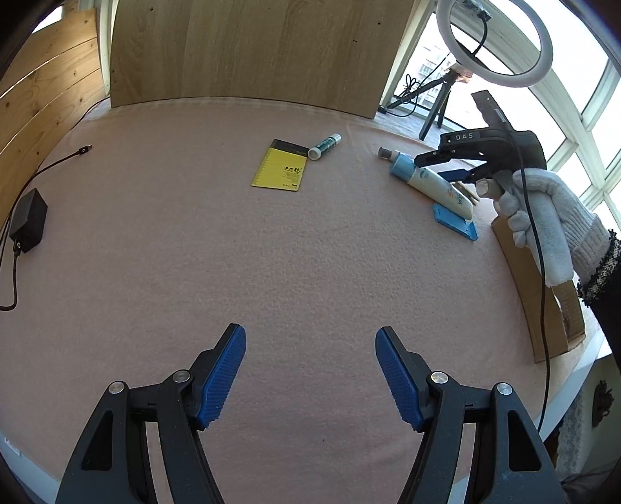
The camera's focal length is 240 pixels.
distant one of the surface at (120, 290), the surface at (360, 147) - The surface at (360, 147).
depth to the surface at (131, 189) - 210 mm.
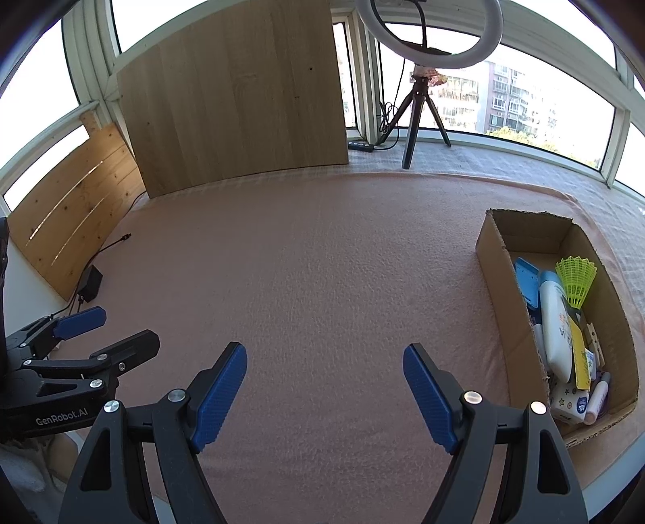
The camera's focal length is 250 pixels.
distant one of the surface at (205, 131), the surface at (492, 391) - The surface at (205, 131).
depth to the surface at (308, 210) - 377 mm.
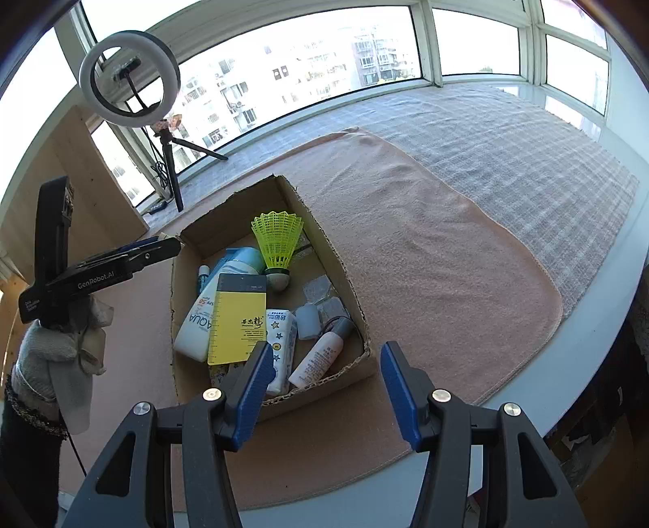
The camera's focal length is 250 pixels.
distant one of the surface at (380, 331), the surface at (185, 346) - The surface at (380, 331).
depth to the surface at (293, 166) - 433 mm.
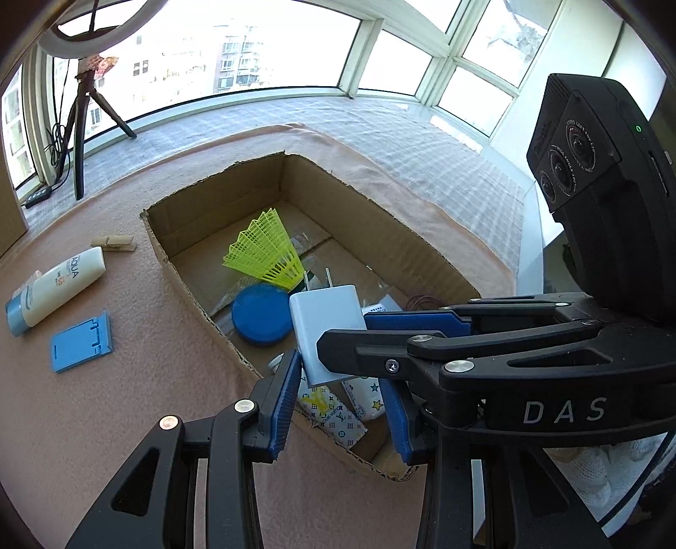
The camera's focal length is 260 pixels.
distant one of the surface at (357, 233), the surface at (343, 89) - The surface at (343, 89).
depth to the surface at (304, 248) - 255 mm.
